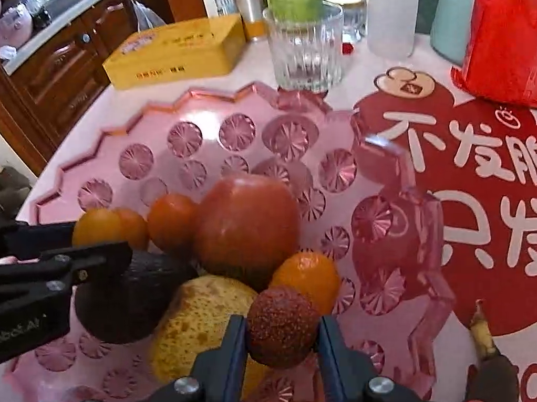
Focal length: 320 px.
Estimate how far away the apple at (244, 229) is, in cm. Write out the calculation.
Real size ≈ 5.9 cm
Endpoints: (197, 222), (299, 239)
Apparent size = √((299 − 197)² + (239 − 222)²) = 103 px
Distance from the camera = focal length × real size / apparent size = 320 × 5.9 / 103 = 18.3 cm
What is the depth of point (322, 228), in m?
0.207
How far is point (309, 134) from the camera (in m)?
0.213
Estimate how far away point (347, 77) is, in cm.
32.9
